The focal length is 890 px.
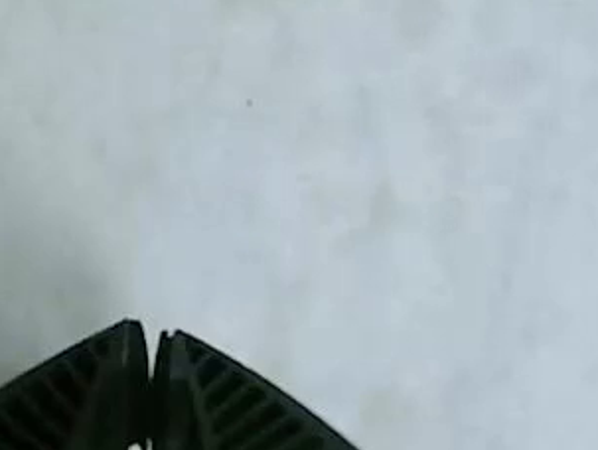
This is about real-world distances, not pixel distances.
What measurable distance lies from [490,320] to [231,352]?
0.051 m

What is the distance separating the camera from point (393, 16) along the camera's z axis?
6.69 inches

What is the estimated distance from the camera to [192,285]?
0.152 meters

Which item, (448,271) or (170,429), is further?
(448,271)

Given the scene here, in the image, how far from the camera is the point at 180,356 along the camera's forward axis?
0.392ft

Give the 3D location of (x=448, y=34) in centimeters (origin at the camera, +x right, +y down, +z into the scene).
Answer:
(2.8, -3.6, 17.4)

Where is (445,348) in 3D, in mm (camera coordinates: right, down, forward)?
(27, 23, 169)

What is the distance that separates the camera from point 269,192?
158 millimetres

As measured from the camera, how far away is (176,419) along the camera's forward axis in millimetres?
114

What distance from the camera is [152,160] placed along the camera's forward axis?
0.490 feet

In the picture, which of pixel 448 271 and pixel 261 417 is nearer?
pixel 261 417

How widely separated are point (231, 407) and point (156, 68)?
0.066m

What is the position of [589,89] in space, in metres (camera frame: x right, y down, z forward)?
(0.057, -0.027, 0.184)

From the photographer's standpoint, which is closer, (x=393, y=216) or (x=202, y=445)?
(x=202, y=445)

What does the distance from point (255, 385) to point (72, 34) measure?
0.069 metres

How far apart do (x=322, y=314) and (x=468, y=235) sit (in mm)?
33

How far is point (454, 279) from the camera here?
17.1 centimetres

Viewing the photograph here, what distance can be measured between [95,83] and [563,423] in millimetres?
109

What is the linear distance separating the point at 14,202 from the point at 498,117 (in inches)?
3.65

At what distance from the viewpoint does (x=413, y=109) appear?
170 mm

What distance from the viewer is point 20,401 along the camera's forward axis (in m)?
0.106
